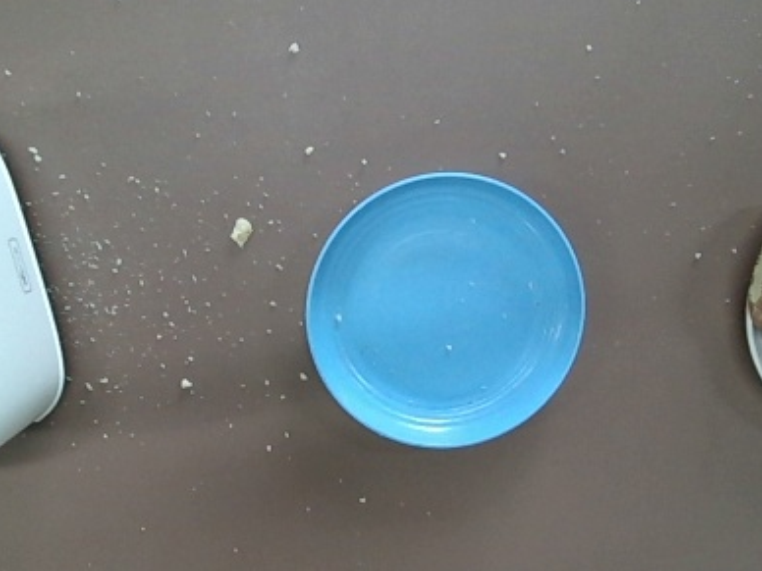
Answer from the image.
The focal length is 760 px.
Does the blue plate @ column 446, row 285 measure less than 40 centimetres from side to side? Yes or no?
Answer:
yes
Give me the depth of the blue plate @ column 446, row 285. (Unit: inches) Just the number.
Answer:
21.8
